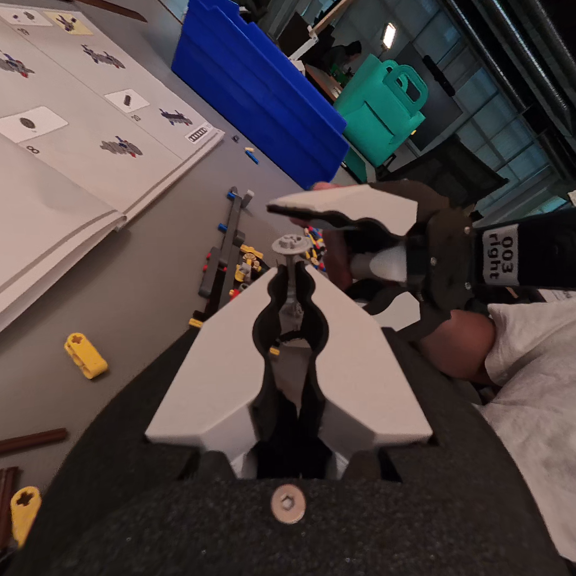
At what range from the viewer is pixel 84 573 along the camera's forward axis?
0.133 ft

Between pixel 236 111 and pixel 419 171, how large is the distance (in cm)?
118.7

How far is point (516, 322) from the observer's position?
1.167 ft

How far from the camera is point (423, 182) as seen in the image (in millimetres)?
1325

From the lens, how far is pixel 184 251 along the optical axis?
24.0cm

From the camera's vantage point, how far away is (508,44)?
181.17 inches

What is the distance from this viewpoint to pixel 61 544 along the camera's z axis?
1.83 inches

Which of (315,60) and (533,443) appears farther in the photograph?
(315,60)

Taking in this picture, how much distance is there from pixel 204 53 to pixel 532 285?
48.5 centimetres

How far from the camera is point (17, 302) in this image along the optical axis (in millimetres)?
139

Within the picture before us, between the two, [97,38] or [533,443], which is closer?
[533,443]

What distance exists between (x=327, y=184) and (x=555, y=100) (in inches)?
264.02

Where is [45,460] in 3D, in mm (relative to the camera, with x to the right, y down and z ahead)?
(-99, 71, 117)

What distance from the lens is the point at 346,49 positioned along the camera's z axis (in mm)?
4222

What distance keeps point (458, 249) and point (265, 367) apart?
19.0 centimetres

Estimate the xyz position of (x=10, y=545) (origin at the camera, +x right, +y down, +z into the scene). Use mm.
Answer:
(-94, 87, 96)
